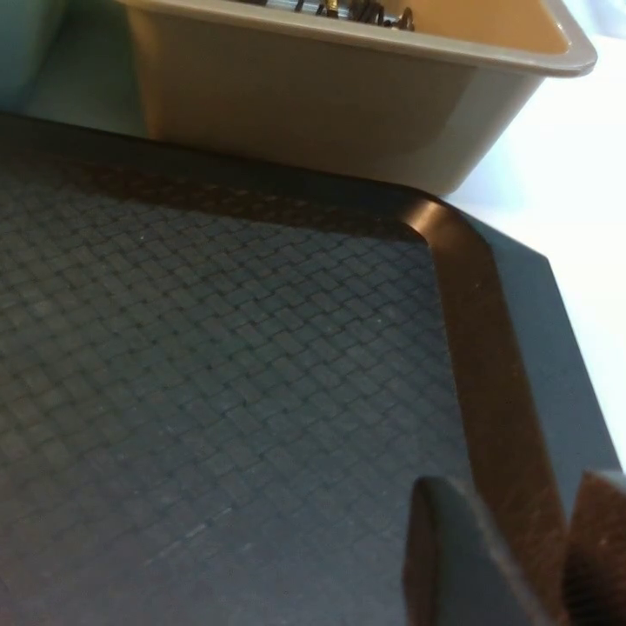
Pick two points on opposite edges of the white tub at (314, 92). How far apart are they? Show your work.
Actual span ≈ 17.5 cm
Edge pixels: (143, 96), (529, 96)
Apparent span = 529 − 143 = 386 px
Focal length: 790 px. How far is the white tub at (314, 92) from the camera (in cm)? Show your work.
Distance from the camera = focal length × actual span ÷ apparent span = 790 × 17.5 ÷ 386 = 35.8 cm
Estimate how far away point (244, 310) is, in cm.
31.0
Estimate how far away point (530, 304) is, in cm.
29.8
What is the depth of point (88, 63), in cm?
44.8
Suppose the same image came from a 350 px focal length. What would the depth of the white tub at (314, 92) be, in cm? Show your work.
Distance from the camera = focal length × actual span ÷ apparent span = 350 × 17.5 ÷ 386 = 15.9 cm
